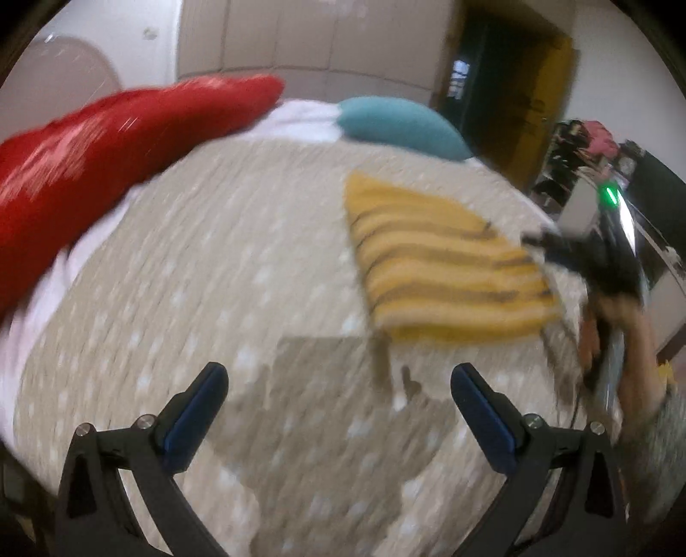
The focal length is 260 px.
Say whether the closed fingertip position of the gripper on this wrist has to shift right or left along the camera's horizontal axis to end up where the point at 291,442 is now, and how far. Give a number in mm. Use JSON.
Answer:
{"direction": "left", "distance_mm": 33}

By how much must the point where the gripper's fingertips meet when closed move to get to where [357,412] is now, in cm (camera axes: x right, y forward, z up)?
(1.3, 5.1, -5.9)

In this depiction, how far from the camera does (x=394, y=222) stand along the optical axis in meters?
0.263

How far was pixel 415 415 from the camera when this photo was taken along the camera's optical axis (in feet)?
0.595

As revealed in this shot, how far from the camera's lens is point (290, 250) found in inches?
12.01

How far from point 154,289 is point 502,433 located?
30.4 cm

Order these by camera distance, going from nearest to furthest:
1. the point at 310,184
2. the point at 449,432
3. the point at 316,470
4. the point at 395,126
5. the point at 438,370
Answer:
the point at 316,470 < the point at 449,432 < the point at 438,370 < the point at 310,184 < the point at 395,126

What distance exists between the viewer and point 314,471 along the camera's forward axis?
0.146 m

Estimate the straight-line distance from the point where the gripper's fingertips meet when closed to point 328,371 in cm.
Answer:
8.2

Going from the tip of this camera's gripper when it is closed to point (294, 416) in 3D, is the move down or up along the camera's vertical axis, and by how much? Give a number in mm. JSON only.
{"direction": "down", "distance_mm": 59}

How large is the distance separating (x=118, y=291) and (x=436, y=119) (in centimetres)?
88.9

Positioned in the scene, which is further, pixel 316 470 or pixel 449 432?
pixel 449 432

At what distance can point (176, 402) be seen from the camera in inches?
2.97

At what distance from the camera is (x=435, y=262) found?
23.1 cm

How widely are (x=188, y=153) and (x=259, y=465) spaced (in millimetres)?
623

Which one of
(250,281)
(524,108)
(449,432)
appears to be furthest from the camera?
(524,108)

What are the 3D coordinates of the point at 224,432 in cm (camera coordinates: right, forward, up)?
(-8.1, 15.4, -10.3)

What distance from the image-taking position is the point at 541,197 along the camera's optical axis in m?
1.817

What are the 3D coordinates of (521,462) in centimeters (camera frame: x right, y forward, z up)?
(5.0, 4.8, -4.8)

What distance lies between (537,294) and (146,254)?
0.457 meters

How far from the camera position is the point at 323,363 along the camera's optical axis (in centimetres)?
21.0

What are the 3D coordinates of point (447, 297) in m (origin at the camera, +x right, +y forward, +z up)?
(0.092, 0.213, -0.009)

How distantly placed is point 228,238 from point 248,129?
0.614m

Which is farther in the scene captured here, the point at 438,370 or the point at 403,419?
the point at 438,370

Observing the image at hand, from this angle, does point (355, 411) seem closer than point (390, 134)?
Yes

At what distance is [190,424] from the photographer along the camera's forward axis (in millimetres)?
71

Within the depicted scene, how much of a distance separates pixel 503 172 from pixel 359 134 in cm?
259.3
